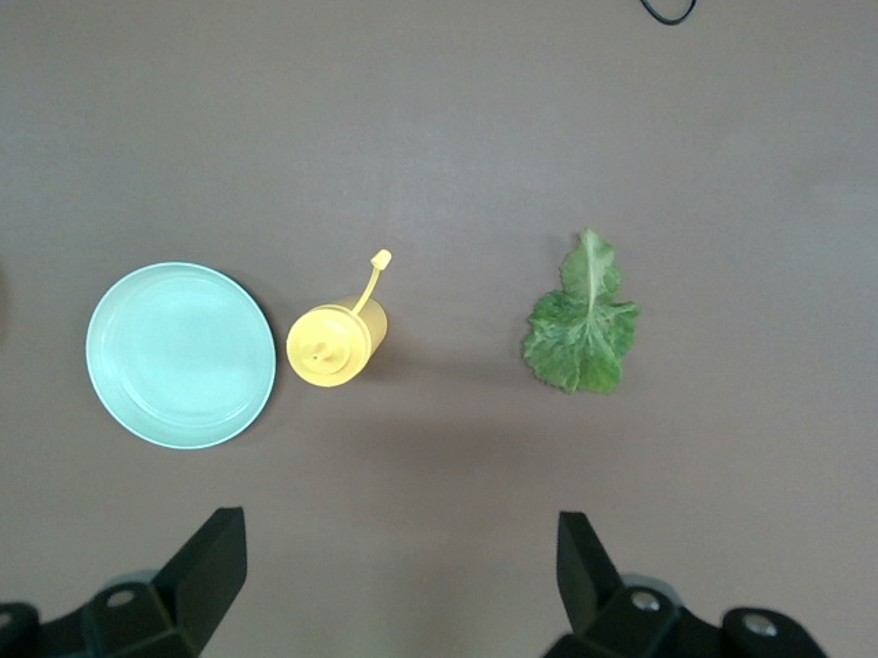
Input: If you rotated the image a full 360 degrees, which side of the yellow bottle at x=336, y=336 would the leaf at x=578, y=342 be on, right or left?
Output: right
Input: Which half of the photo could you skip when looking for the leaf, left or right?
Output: left
